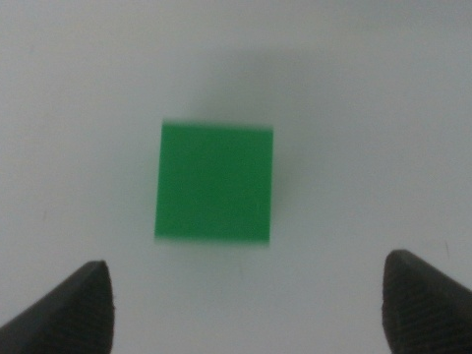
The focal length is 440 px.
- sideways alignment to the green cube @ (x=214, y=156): left by 1.4 centimetres
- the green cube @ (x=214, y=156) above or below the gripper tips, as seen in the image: above
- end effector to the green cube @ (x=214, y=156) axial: 8.4 centimetres
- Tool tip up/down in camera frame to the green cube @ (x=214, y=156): up
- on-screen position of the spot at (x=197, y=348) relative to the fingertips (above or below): below
